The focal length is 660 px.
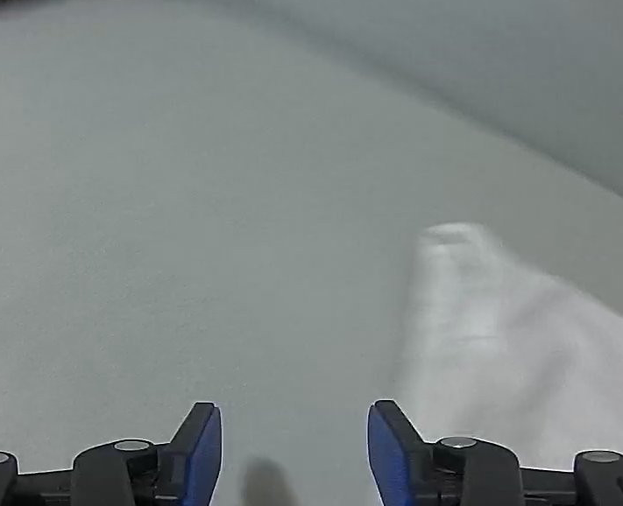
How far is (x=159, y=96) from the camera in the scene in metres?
0.428

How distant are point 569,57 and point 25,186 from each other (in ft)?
1.792

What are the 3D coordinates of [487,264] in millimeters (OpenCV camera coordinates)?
(110, 7, 397)

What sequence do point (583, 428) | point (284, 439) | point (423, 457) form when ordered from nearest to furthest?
point (423, 457)
point (284, 439)
point (583, 428)

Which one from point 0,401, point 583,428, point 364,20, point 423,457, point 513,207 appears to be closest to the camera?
point 423,457

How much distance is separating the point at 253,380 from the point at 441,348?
0.096 metres

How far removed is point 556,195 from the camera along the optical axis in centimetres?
53.1

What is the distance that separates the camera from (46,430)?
0.198 m

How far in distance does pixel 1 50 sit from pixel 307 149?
235 millimetres

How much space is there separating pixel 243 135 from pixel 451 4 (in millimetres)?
337

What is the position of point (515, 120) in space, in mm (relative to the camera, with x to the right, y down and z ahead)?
(210, -137, 638)

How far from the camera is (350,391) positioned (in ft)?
0.872

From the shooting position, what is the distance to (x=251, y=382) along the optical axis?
25.2cm

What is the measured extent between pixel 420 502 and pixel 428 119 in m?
0.495

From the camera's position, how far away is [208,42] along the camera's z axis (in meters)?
0.539

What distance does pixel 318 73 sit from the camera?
1.850 feet

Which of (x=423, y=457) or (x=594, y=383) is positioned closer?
(x=423, y=457)

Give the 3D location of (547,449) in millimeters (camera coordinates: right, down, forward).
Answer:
(104, 87, 265)

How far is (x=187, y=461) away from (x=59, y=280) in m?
0.174

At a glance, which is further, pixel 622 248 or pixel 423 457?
pixel 622 248

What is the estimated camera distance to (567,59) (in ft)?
2.033

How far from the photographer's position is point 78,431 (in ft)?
0.668

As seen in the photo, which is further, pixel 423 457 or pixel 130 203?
pixel 130 203
